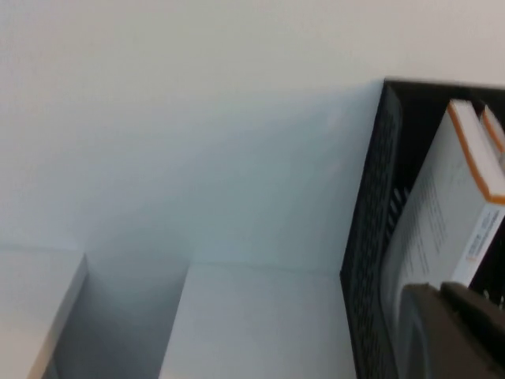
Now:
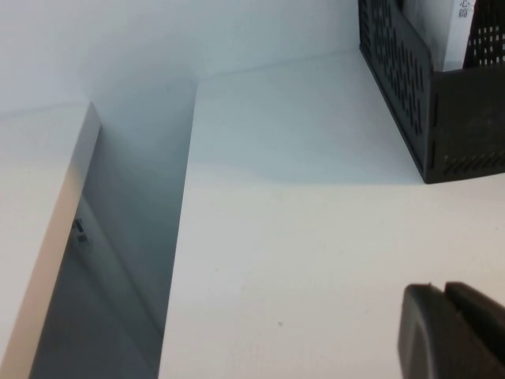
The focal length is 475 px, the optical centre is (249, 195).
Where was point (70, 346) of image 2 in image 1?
out of view
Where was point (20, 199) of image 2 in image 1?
out of view
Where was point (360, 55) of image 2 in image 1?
[339, 283]
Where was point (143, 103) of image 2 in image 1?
[134, 265]
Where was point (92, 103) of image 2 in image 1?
[85, 254]
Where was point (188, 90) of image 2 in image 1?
[179, 266]
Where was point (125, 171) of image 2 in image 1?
[96, 316]
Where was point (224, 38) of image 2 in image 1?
[225, 236]
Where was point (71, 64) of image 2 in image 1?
[80, 220]
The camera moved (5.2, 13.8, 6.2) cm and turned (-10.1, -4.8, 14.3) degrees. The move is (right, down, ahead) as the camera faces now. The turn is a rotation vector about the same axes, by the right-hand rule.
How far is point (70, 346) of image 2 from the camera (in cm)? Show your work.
In image 1: out of view, so can't triangulate
Depth by eye ≈ 96.3 cm
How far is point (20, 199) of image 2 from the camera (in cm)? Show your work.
In image 1: out of view, so can't triangulate
Depth by eye ≈ 50.9 cm
